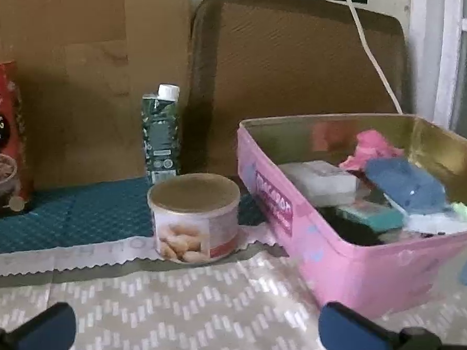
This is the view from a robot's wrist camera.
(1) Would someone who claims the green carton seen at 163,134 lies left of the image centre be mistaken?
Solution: No
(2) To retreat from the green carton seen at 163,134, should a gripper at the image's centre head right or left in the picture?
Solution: Right
